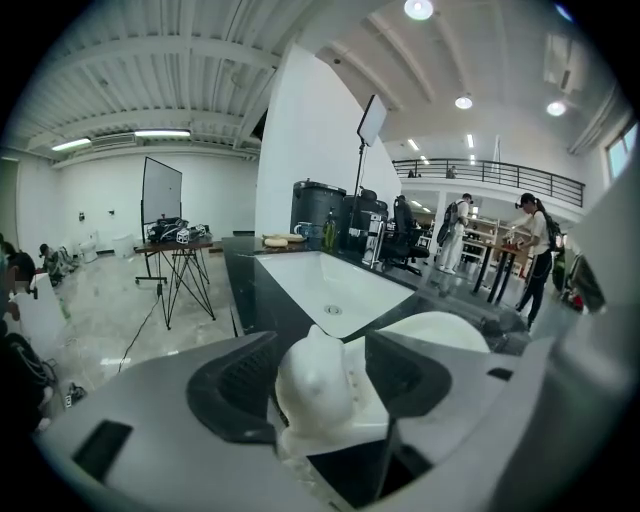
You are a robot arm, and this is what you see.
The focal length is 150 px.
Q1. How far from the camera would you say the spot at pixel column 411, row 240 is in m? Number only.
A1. 1.93

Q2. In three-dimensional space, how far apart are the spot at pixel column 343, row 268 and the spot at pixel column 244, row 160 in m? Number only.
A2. 4.88

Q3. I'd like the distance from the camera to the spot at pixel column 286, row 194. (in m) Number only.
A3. 1.21

